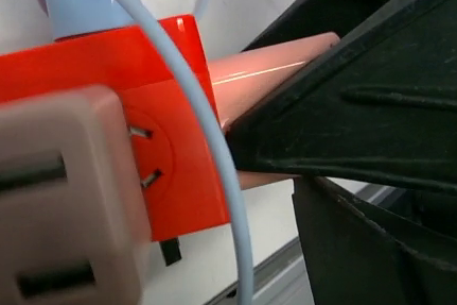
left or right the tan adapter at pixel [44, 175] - Left.
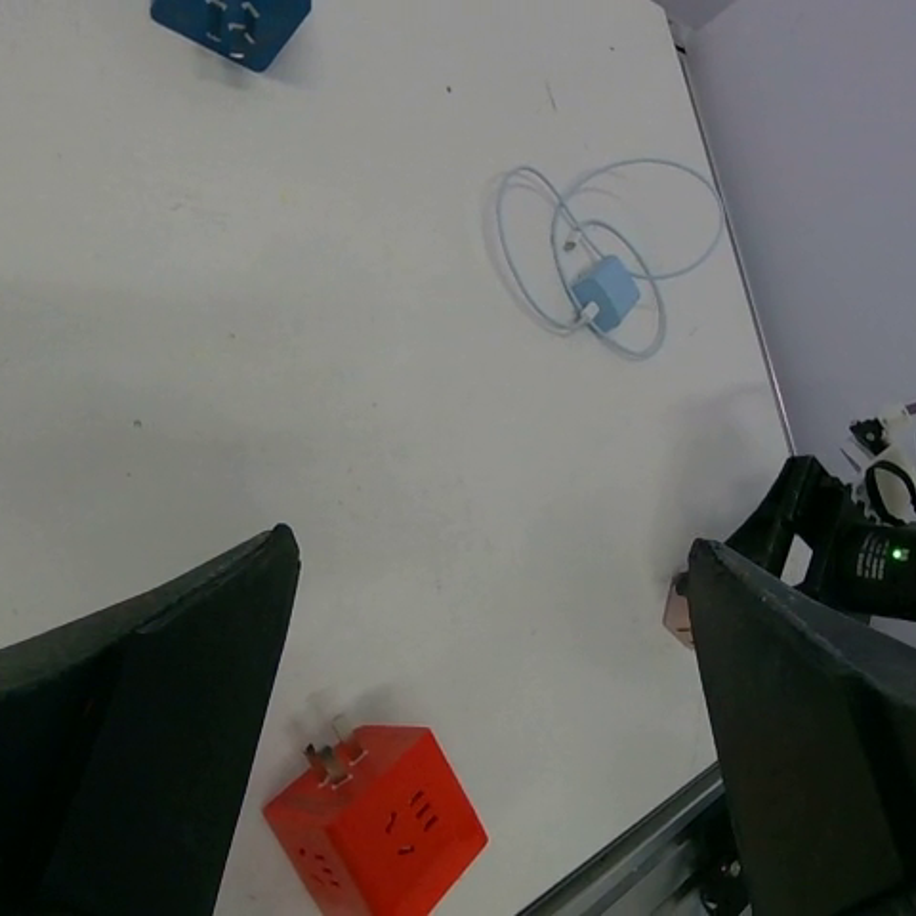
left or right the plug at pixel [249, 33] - Left.
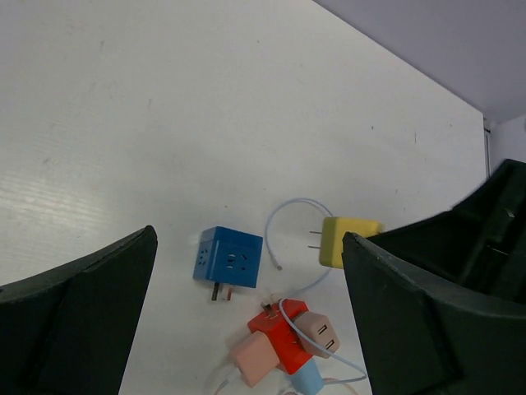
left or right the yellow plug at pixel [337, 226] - Right.
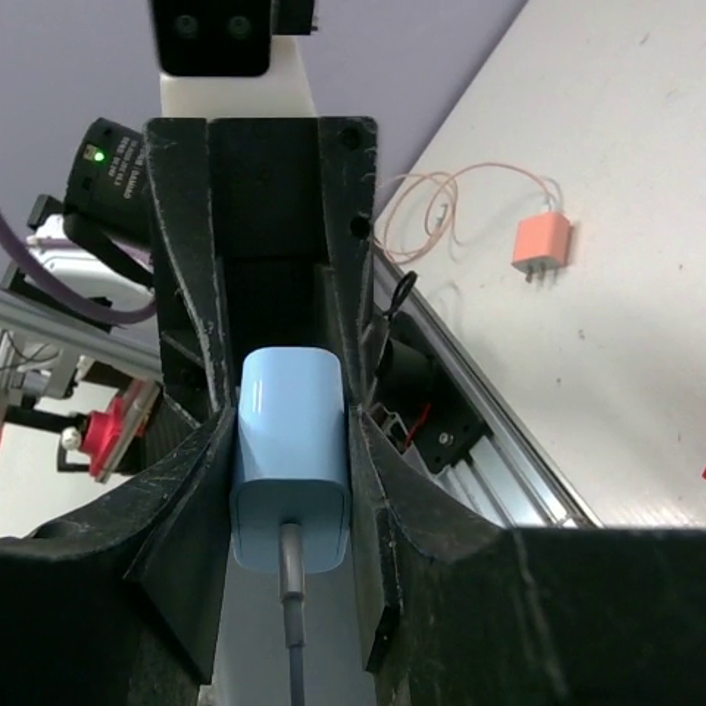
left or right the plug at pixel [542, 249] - Right.
